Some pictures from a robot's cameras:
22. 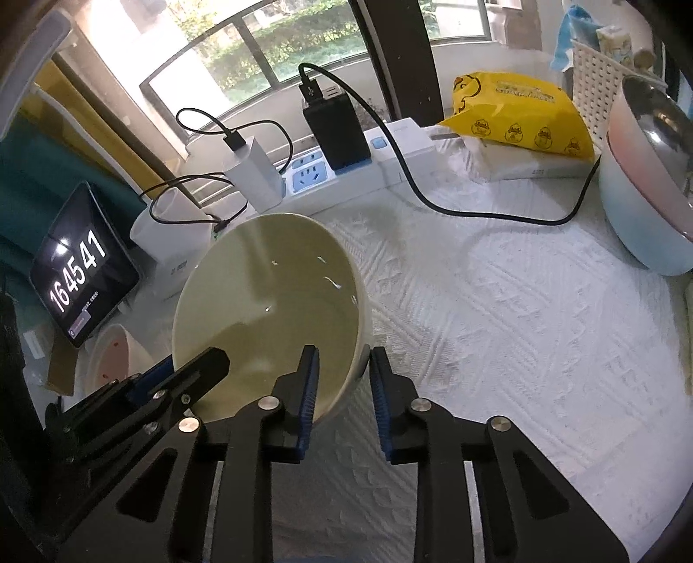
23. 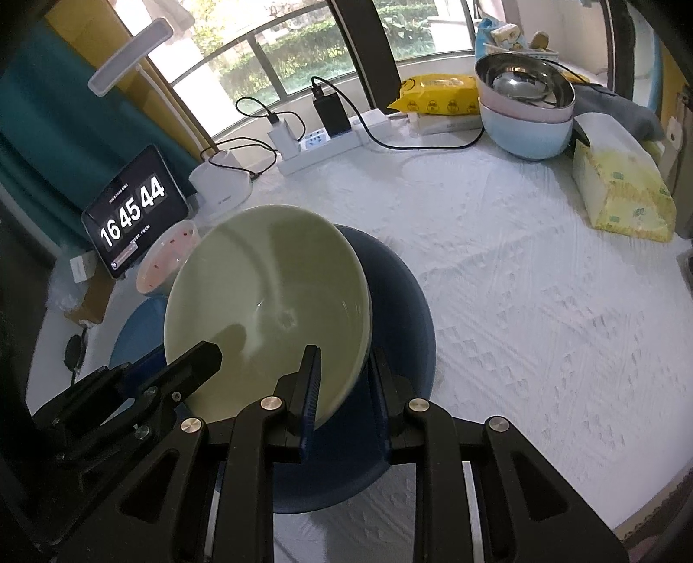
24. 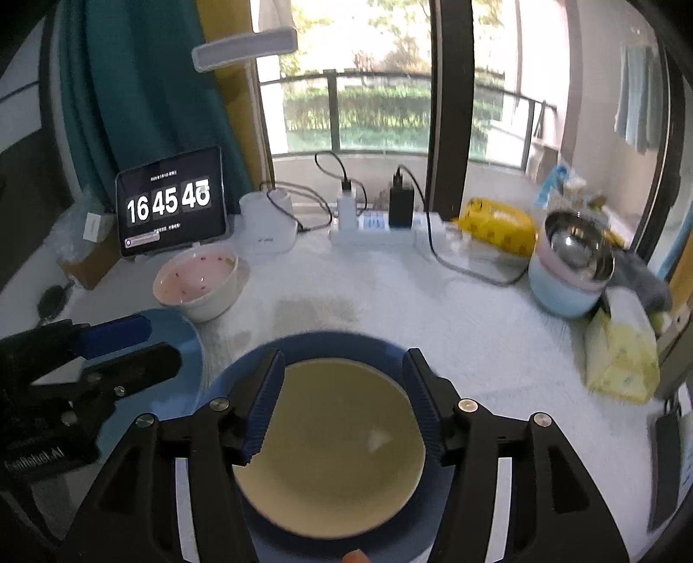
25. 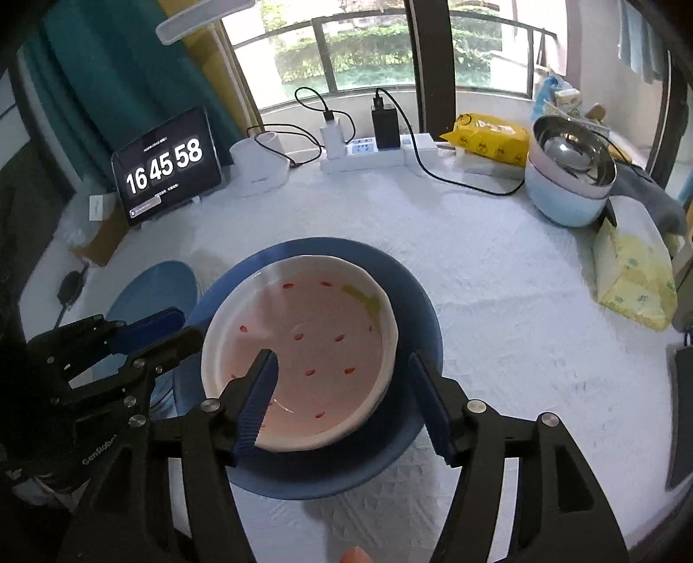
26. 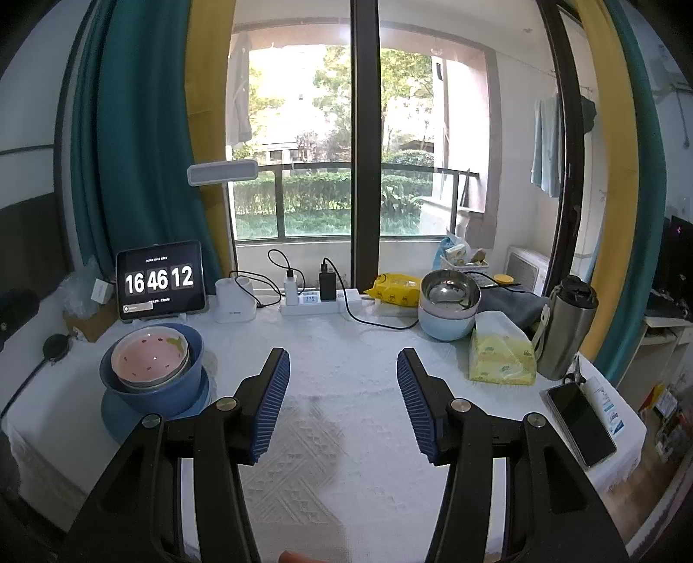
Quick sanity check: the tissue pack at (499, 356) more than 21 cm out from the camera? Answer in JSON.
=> {"answer": true}
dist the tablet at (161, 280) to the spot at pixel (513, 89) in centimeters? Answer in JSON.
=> {"answer_cm": 281.2}
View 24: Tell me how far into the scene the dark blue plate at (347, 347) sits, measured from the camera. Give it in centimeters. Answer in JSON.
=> {"answer_cm": 18.1}
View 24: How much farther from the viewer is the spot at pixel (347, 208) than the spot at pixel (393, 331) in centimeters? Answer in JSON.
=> {"answer_cm": 9.9}
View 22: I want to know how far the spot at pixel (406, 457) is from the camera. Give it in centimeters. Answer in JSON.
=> {"answer_cm": 6.5}
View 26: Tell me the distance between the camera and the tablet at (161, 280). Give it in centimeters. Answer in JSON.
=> {"answer_cm": 54.1}
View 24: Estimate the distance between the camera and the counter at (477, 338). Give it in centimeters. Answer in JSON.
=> {"answer_cm": 26.8}
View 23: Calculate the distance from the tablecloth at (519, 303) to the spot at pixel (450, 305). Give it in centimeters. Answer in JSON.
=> {"answer_cm": 5.7}
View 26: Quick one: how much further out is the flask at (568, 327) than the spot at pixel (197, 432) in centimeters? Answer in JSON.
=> {"answer_cm": 24.5}
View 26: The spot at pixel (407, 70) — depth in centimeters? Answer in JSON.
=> {"answer_cm": 171.0}
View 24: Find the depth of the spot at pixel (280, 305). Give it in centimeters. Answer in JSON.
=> {"answer_cm": 32.5}
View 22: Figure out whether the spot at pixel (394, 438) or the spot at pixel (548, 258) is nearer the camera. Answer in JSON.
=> {"answer": "spot at pixel (394, 438)"}
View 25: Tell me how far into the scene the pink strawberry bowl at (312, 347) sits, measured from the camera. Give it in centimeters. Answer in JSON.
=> {"answer_cm": 18.6}
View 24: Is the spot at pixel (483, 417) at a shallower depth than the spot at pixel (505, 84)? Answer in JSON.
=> {"answer": true}
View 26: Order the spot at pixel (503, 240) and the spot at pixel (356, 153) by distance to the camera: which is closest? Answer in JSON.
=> {"answer": "spot at pixel (356, 153)"}
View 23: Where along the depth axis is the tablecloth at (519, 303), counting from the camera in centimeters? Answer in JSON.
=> {"answer_cm": 16.8}
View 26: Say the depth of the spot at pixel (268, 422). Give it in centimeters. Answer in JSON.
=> {"answer_cm": 8.0}
